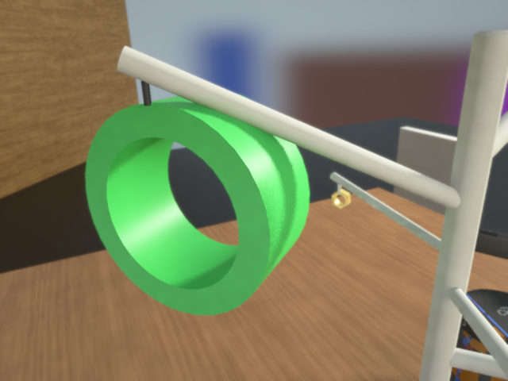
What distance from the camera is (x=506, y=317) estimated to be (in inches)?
13.44

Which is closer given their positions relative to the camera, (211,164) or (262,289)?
(211,164)

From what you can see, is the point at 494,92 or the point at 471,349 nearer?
the point at 494,92

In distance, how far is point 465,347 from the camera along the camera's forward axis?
13.53 inches

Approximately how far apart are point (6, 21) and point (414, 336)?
3864mm

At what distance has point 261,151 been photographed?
0.165m

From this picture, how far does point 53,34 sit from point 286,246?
14.060 feet

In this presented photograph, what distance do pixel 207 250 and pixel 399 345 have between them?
0.381 metres

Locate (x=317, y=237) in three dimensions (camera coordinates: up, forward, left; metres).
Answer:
(-0.094, 0.776, -0.128)

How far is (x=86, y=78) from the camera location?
4173 mm

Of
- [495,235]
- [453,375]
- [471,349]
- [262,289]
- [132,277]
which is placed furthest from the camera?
[262,289]

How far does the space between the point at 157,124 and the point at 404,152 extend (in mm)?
2525

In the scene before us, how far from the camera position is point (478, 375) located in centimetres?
33.9

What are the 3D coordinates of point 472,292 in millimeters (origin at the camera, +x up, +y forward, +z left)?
(-99, 377, -212)

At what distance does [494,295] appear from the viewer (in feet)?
1.217

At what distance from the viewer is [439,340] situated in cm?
22.5

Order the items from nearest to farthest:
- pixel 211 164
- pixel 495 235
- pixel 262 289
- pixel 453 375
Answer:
pixel 211 164
pixel 453 375
pixel 495 235
pixel 262 289

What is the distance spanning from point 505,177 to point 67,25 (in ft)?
14.228

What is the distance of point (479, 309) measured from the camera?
35.2 cm

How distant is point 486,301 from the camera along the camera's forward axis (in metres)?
0.364

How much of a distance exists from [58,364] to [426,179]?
1.622 feet

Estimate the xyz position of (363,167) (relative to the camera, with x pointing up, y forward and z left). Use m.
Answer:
(0.011, 0.183, -0.051)

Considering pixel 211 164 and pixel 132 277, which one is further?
pixel 132 277
